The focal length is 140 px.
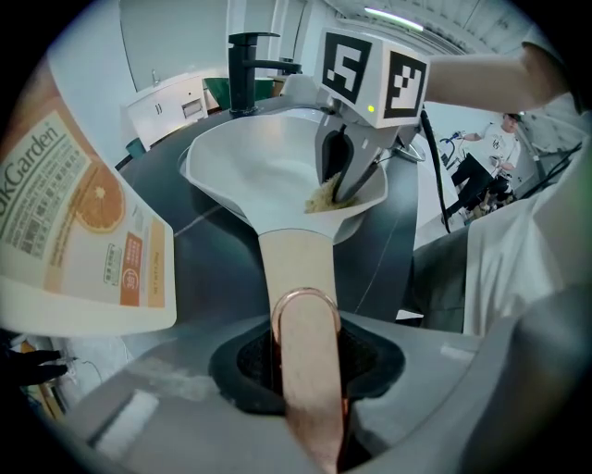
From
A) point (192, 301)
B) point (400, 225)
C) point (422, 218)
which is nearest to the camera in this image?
point (192, 301)

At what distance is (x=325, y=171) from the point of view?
18.7cm

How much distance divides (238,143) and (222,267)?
22.0 centimetres

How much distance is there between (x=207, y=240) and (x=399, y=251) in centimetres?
22.6

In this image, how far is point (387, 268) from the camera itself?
14.8cm

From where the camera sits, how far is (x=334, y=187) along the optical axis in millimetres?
186

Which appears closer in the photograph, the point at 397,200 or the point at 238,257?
the point at 238,257

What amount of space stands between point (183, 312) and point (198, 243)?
6.8 centimetres

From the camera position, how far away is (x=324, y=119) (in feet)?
0.48

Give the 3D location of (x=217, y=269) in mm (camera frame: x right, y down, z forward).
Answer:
(-74, 26, 116)

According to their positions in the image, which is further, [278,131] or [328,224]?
[278,131]

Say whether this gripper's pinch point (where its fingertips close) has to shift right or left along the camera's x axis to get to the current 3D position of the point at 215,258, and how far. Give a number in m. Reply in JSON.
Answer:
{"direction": "left", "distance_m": 0.086}

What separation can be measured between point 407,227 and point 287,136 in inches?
10.76

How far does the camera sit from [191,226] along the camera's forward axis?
127mm

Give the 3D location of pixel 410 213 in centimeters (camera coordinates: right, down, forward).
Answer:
(18.4, -4.6, 19.2)

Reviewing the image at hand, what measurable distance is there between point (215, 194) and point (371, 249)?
0.18 metres

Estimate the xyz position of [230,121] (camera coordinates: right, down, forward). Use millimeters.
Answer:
(-126, -221, 194)

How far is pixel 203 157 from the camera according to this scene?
158 millimetres

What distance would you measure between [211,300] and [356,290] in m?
0.14

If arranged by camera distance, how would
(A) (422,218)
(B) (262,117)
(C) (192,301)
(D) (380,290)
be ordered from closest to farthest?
(C) (192,301) < (D) (380,290) < (B) (262,117) < (A) (422,218)

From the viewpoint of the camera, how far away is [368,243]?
0.16 meters

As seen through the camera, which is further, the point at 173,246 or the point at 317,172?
the point at 317,172

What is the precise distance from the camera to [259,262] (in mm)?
124

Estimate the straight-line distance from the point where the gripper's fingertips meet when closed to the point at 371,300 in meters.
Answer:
0.07

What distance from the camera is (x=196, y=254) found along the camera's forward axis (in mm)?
117

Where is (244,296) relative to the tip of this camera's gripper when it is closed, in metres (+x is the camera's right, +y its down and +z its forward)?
(-0.055, -0.006, 0.001)
